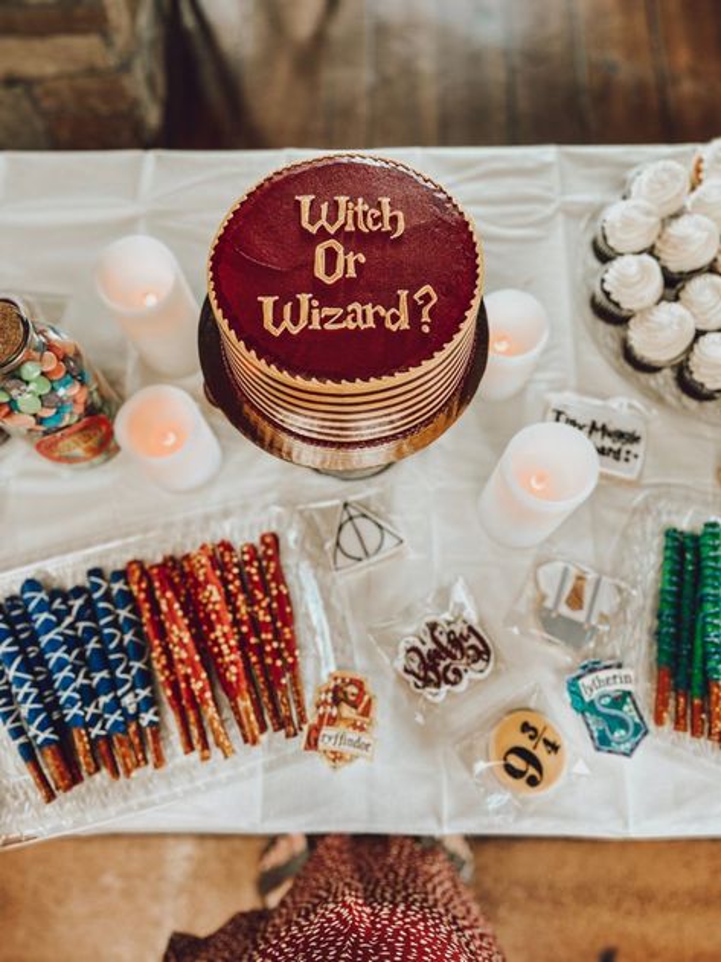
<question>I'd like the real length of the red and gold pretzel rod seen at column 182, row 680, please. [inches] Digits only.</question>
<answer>6.7</answer>
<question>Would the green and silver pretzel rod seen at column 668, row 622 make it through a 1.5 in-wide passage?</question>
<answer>yes</answer>
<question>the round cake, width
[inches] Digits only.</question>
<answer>7.8</answer>
